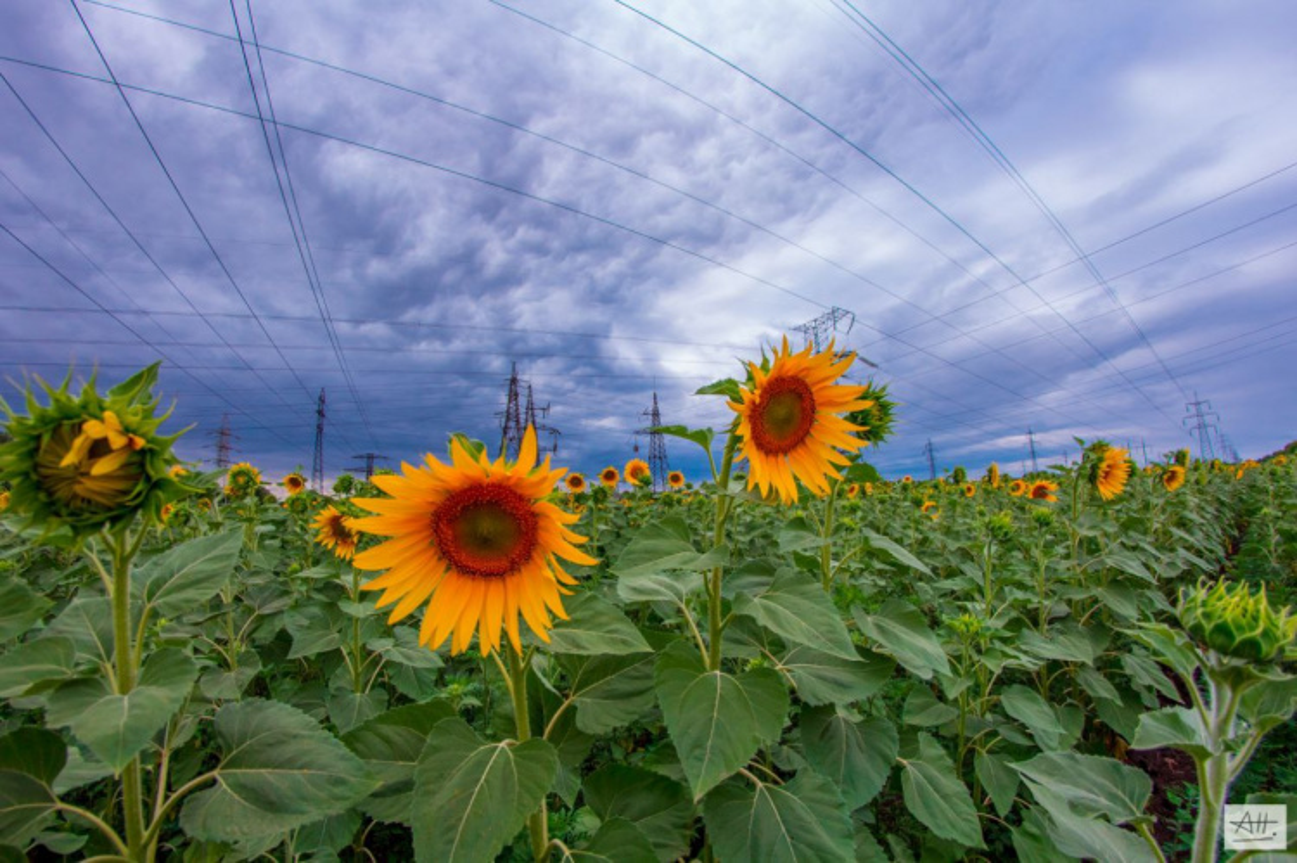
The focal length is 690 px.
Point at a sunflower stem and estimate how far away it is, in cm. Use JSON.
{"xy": [716, 540], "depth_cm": 75.4}
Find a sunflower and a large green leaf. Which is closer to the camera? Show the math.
Sunflower: at (472, 547), depth ~ 67.5 cm
Large green leaf: at (272, 775), depth ~ 57.6 cm
Depths: 57.6 < 67.5
Closer to the camera: large green leaf
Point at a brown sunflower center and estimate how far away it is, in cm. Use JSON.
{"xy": [486, 531], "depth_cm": 67.4}
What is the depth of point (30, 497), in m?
0.494
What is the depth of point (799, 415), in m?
0.882
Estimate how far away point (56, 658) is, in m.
0.558
